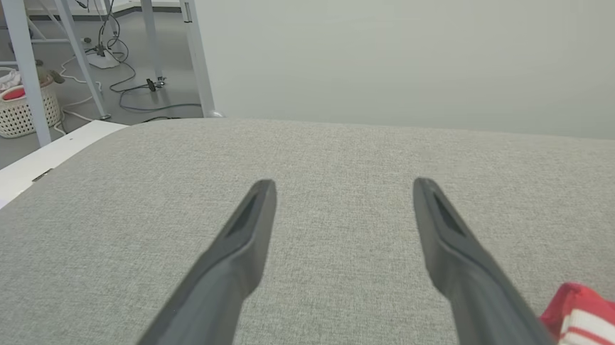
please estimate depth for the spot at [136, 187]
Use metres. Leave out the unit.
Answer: 0.326
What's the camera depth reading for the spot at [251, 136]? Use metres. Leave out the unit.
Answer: 0.402
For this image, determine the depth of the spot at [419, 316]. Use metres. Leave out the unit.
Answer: 0.202
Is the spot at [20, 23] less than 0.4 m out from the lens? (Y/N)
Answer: N
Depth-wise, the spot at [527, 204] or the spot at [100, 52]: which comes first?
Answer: spot at [527, 204]
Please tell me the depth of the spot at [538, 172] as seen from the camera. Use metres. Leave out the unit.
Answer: 0.314
